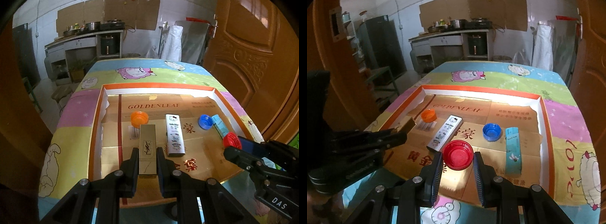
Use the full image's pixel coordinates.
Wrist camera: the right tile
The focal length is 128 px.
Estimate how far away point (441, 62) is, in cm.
184.2
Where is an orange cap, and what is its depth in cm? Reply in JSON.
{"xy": [428, 115], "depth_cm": 25.1}
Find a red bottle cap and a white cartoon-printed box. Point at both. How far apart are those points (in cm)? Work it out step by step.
Red bottle cap: pixel (458, 155), depth ≈ 12.6 cm
White cartoon-printed box: pixel (445, 133), depth ≈ 21.1 cm
Difference across the image ≈ 2.6 cm
Depth difference = 21.1 - 12.6 = 8.5 cm
Total distance = √(difference across the image² + depth difference²) = √(2.6² + 8.5²) = 8.9 cm
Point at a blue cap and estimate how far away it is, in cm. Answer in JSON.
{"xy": [491, 132], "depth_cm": 20.7}
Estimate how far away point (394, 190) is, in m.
0.07
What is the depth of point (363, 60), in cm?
171.2
